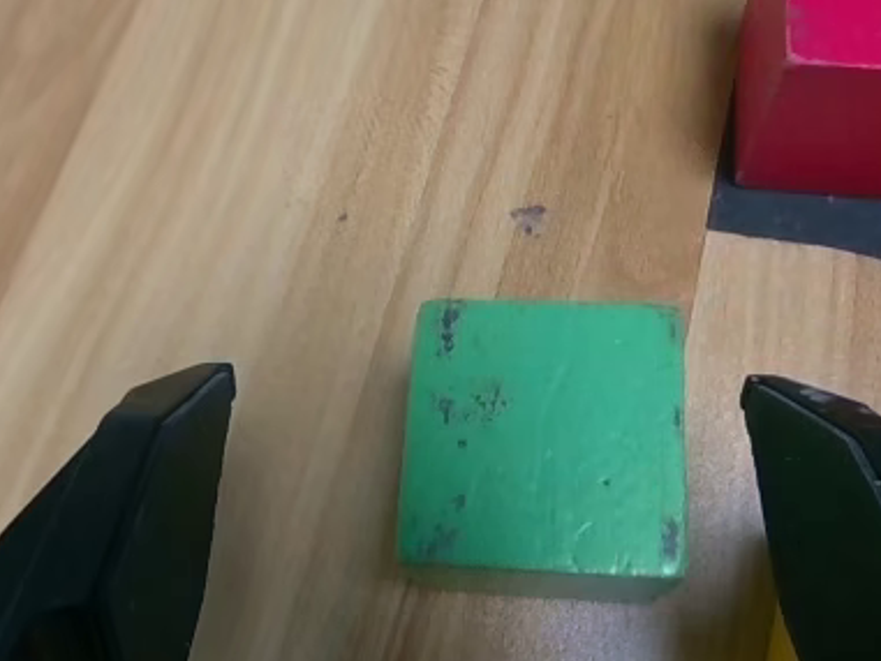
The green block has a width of 4.0 cm.
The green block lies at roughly 13.0 cm from the camera.
